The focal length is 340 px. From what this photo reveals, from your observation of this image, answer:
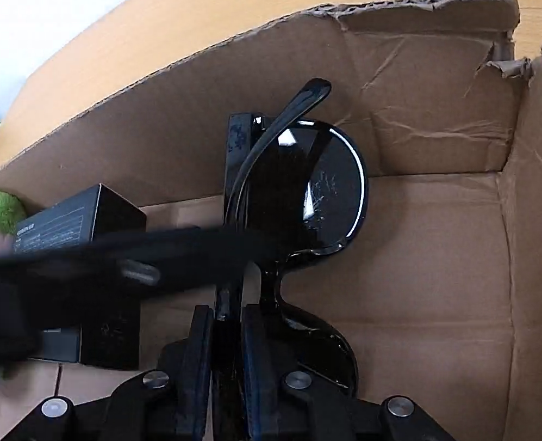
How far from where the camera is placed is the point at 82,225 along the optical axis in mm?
139

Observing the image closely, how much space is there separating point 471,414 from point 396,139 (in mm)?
105

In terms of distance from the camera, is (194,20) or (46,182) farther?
(194,20)

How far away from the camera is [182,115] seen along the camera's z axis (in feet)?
0.409

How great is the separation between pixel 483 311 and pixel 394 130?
0.075 meters

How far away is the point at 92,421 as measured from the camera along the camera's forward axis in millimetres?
59

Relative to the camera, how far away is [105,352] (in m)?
0.127

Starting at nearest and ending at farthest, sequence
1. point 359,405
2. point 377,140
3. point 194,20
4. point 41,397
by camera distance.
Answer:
point 359,405 → point 377,140 → point 41,397 → point 194,20

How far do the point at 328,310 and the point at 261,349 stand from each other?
45 millimetres

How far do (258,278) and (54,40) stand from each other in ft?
2.973

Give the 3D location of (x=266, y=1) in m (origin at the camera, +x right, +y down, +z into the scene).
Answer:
(0.002, -0.195, 0.254)

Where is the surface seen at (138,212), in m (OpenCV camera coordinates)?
(-0.066, -0.004, 0.158)

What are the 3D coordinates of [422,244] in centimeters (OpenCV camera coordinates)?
(5.7, 0.8, 11.7)

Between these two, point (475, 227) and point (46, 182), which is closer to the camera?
point (475, 227)

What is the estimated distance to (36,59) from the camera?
0.686m

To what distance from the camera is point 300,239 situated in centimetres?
11.1

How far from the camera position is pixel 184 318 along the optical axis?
14.8 cm

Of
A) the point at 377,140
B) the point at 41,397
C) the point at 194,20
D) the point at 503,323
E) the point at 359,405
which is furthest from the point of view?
the point at 194,20

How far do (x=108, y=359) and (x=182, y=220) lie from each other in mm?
80

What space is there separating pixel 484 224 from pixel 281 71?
0.092 metres

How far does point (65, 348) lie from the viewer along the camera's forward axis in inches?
4.63

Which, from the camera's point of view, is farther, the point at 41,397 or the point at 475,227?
the point at 41,397

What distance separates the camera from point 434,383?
9.5 centimetres
